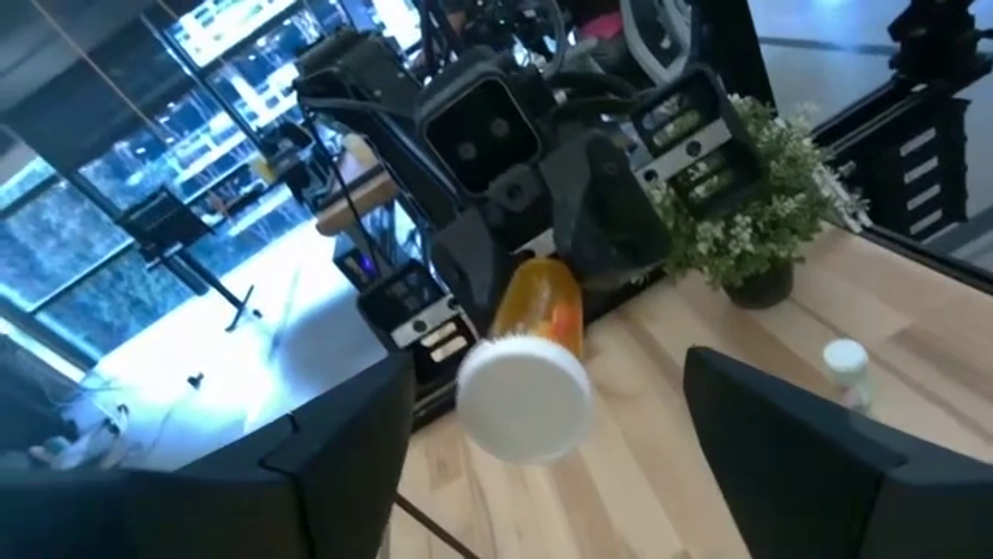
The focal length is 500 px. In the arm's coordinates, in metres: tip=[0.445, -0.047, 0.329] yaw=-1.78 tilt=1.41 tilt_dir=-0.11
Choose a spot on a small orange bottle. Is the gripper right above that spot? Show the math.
Small orange bottle: at (525, 388)
Where the gripper would land: (548, 372)
Gap right in the image ≈ -0.003 m
Gap up in the image ≈ -0.010 m
Image right, in the arm's axes = (cos(yaw), sin(yaw)) = (cos(-1.78), sin(-1.78)) = (-0.208, -0.978)
Image up, in the arm's axes = (-sin(yaw), cos(yaw)) = (0.978, -0.208)
Move = gap right · image right + gap up · image up = -0.003 · (-0.208, -0.978) + (-0.010) · (0.978, -0.208) = (-0.009, 0.005) m
Target = tip + move = (0.445, -0.047) + (-0.009, 0.005) = (0.436, -0.042) m
Distance to move = √((-0.009)² + 0.005²) = 0.010 m
Lined up (within 0.02 m)? 0.010 < 0.02, so yes
